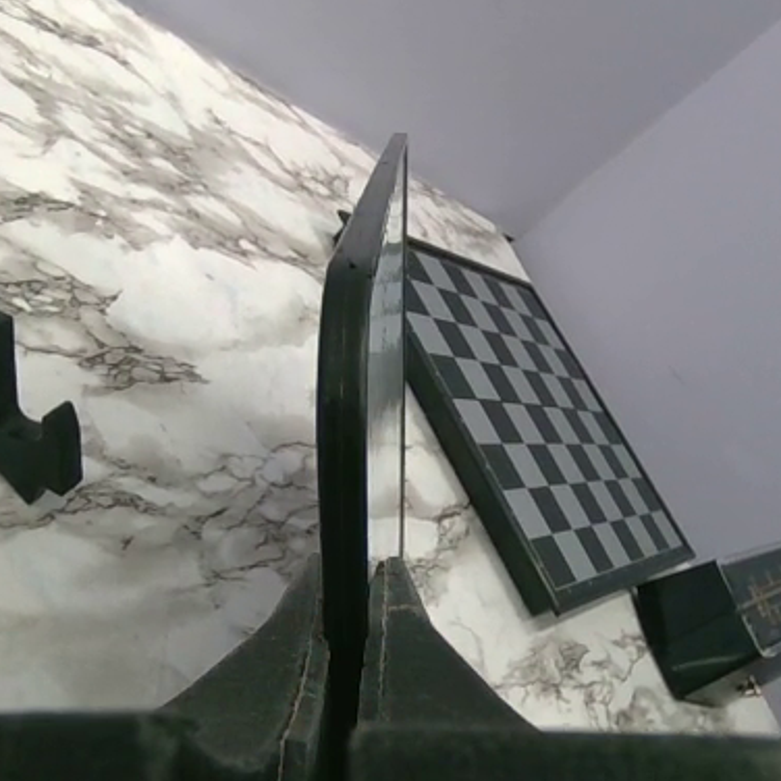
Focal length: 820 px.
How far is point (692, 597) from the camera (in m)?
0.611
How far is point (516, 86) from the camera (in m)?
0.778
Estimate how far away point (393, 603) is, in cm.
11.8
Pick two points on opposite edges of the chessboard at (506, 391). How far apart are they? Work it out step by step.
Real size ≈ 31.3 cm
Edge pixels: (427, 245), (615, 590)
Size in the image = √((615 − 427)² + (590 − 245)²) = 393 px
